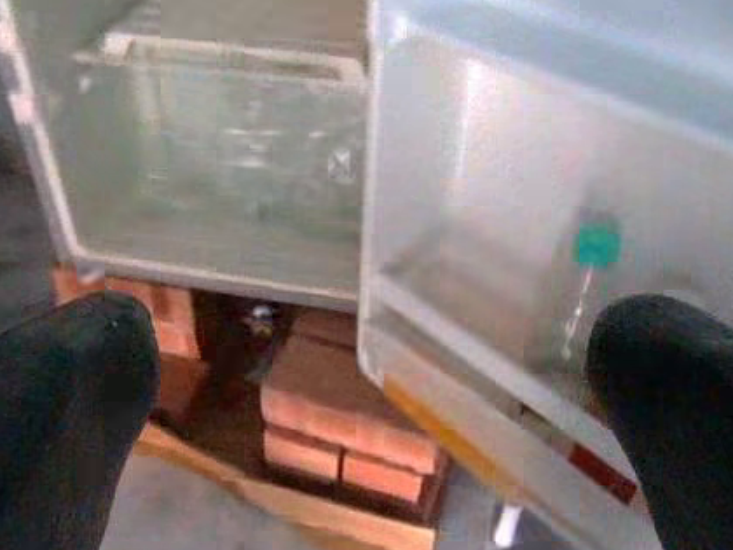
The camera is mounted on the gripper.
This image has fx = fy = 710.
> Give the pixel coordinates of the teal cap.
(594, 241)
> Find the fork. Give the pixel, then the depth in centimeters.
not found
